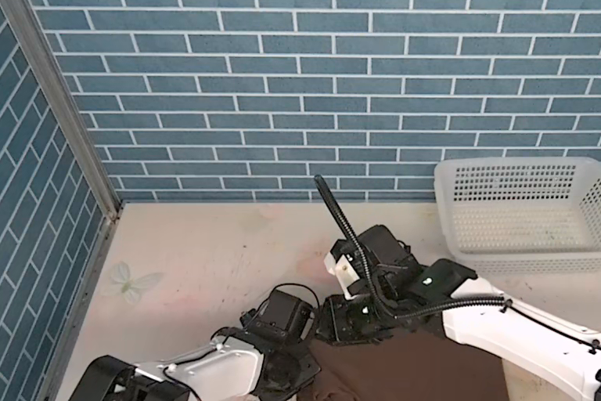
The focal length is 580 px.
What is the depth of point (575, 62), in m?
1.02
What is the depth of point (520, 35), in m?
0.97
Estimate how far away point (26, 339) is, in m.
0.97
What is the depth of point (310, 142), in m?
1.15
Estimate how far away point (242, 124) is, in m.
1.11
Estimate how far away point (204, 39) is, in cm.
98.1
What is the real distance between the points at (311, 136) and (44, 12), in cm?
48.8
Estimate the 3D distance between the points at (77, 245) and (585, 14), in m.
1.03
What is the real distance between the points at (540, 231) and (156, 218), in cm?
80.7
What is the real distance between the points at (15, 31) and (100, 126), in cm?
22.4
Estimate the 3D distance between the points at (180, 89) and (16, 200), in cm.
33.6
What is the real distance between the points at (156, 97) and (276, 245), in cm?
35.6
